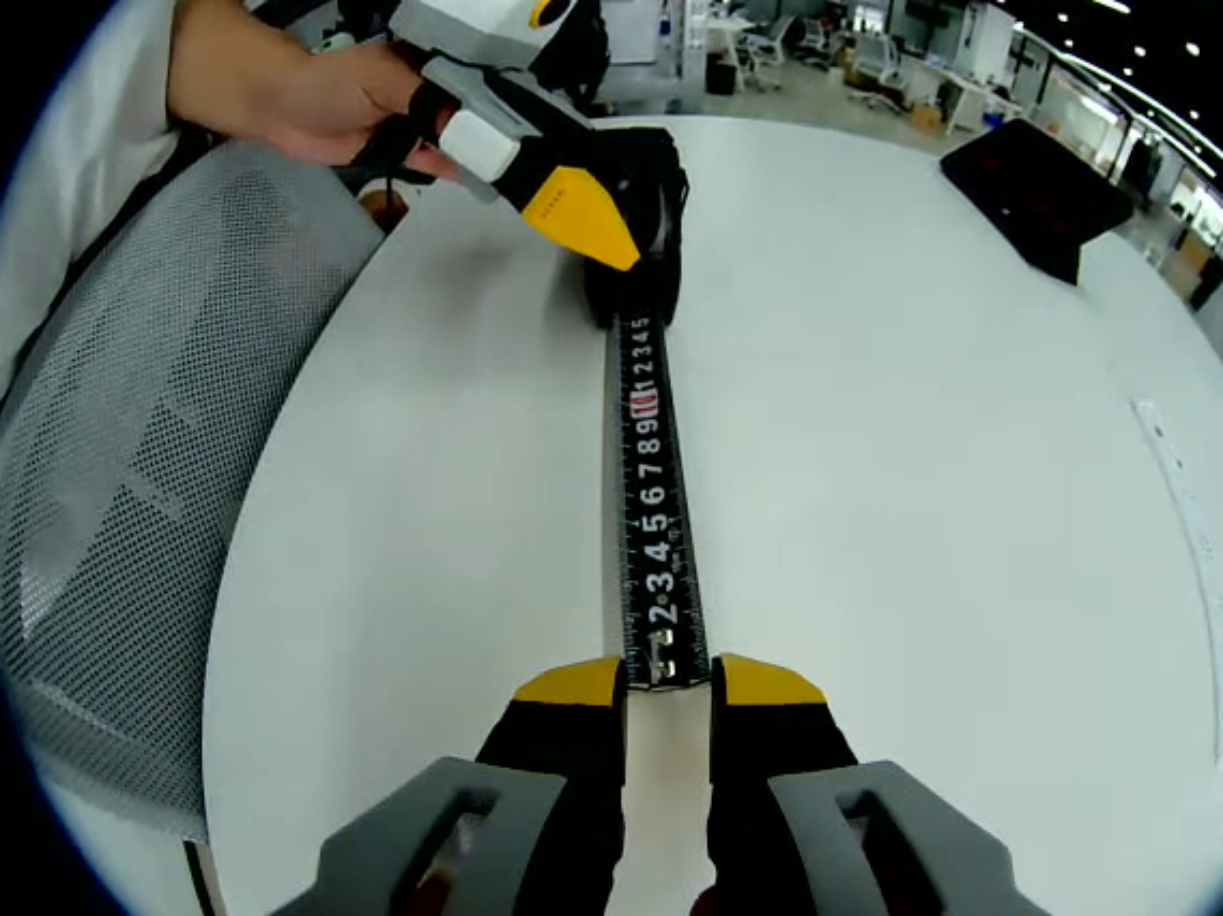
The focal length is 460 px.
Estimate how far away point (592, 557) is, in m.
0.157
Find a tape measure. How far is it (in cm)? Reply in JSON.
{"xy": [660, 598], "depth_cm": 12.0}
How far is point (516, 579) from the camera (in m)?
0.151
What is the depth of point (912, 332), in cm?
23.3
